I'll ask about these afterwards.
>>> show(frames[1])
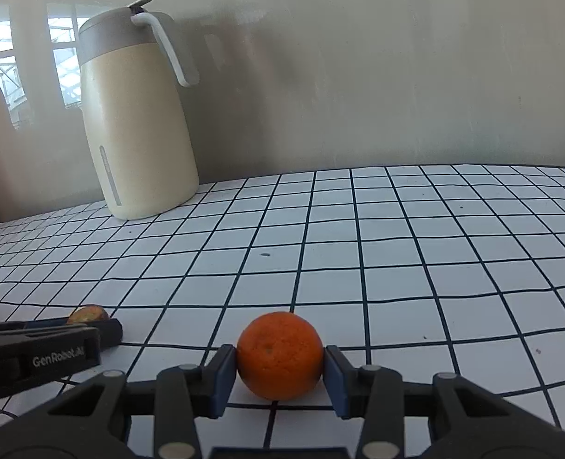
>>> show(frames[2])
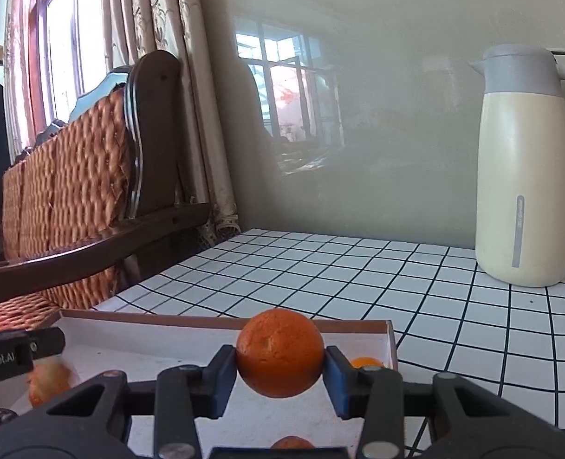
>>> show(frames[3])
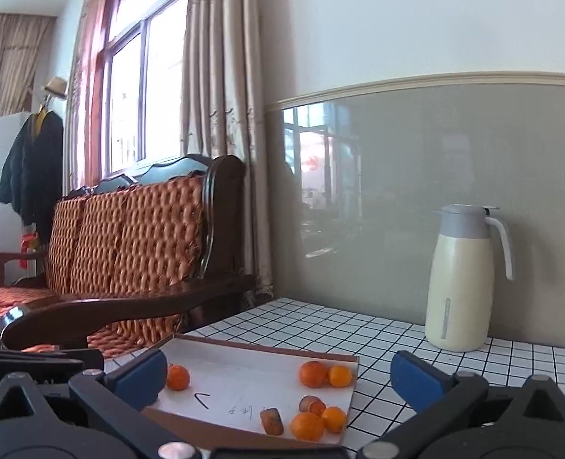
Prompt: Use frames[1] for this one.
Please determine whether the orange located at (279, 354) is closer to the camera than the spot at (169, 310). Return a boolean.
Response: true

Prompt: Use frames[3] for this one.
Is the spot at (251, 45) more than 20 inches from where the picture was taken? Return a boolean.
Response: true

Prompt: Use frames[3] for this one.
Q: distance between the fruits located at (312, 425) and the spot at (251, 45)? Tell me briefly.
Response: Around 38.6 inches.

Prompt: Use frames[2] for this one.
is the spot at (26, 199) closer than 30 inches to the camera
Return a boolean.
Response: false

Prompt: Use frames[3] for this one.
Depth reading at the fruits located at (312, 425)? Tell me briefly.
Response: It's roughly 13.5 inches from the lens.

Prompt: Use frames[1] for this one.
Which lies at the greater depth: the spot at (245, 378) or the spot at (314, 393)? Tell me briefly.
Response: The more distant is the spot at (314, 393).

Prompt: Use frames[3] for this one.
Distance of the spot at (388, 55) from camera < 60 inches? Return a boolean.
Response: true

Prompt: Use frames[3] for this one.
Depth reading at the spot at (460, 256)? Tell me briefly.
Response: Roughly 22.1 inches from the viewpoint.

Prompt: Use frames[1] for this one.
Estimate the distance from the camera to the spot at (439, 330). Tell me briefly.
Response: About 7.1 inches.

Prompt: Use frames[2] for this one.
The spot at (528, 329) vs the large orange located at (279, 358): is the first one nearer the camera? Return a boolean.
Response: false

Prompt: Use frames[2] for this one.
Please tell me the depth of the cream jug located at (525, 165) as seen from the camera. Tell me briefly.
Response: 11.6 inches from the camera.

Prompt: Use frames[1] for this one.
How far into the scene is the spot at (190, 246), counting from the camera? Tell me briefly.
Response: About 12.8 inches from the camera.

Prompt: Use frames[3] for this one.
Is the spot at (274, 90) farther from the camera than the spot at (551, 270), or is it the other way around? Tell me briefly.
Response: The spot at (274, 90) is farther.

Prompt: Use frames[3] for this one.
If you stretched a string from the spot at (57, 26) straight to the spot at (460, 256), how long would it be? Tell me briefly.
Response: Best guess: 165.0 inches.

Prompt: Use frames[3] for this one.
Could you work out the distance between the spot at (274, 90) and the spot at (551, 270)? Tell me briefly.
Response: About 34.4 inches.

